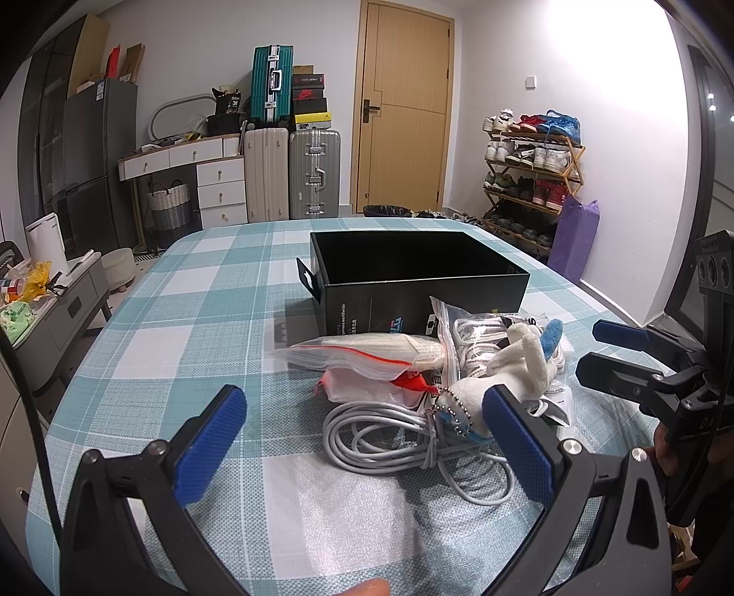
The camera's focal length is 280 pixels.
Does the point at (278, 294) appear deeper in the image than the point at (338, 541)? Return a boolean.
True
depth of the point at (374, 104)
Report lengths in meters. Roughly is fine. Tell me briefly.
Around 1.97 meters.
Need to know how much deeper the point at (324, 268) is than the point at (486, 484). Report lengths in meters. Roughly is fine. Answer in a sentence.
My estimate is 0.07 meters.
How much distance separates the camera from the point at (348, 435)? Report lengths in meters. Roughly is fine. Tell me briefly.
About 0.15 meters.
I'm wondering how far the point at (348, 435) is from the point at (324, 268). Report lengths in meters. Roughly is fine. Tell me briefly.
roughly 0.11 meters
